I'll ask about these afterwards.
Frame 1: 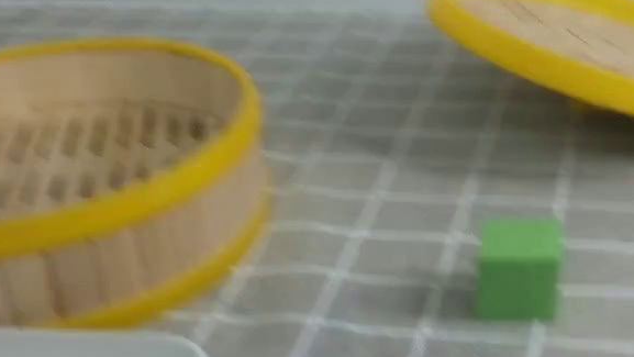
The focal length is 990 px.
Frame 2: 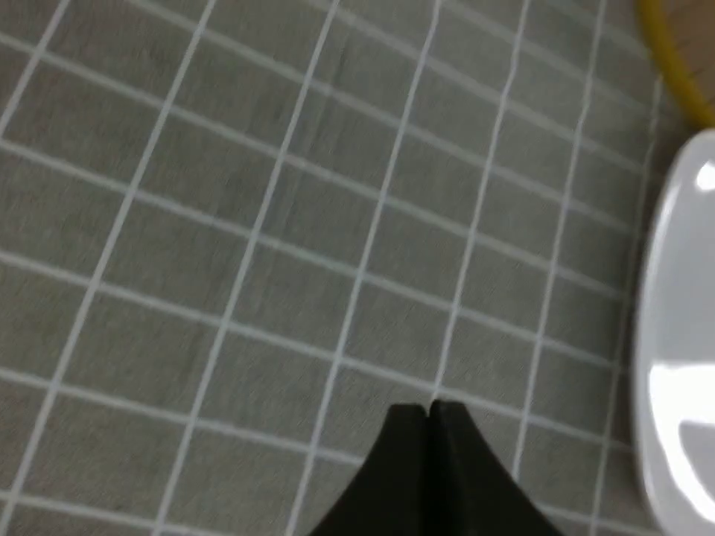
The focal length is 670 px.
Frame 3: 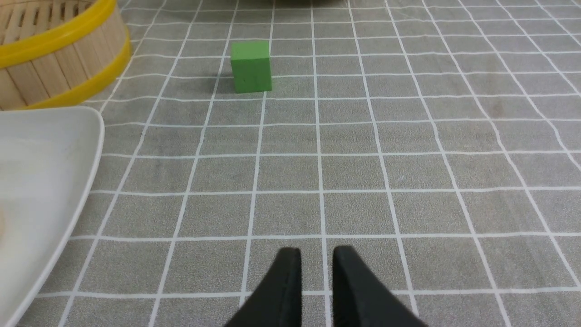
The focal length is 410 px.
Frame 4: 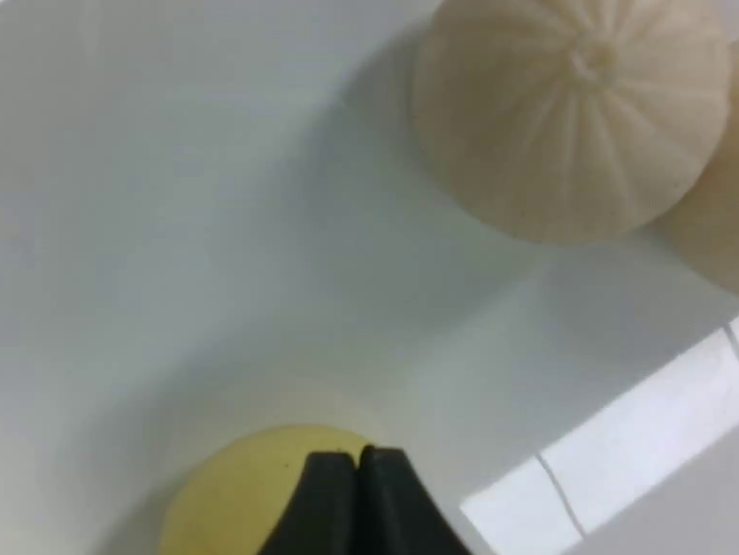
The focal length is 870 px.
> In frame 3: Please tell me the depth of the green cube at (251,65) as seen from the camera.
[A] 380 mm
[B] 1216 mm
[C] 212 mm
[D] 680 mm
[A]
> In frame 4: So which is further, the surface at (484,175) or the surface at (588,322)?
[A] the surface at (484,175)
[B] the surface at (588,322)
[B]
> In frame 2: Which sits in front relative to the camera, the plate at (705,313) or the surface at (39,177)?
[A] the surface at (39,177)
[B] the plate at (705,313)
[A]
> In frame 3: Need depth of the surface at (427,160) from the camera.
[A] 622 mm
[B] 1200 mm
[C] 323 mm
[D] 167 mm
[C]
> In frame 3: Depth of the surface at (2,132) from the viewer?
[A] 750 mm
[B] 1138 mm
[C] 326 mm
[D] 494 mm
[C]
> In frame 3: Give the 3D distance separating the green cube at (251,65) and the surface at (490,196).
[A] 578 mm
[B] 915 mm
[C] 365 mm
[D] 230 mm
[D]
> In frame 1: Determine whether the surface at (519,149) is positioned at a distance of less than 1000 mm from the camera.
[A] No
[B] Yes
[B]
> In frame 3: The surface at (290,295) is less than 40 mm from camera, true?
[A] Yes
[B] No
[B]
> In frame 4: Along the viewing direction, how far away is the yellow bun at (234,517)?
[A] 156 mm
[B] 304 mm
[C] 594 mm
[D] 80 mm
[A]
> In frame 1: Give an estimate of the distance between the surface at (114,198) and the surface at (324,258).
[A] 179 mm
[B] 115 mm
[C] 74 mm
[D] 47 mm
[B]
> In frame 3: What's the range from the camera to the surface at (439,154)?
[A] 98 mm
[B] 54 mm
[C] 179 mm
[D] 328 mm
[D]
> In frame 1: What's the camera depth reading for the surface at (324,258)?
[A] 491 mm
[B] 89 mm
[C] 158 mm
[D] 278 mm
[A]
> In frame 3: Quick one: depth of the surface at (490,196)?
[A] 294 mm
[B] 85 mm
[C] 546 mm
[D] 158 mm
[A]
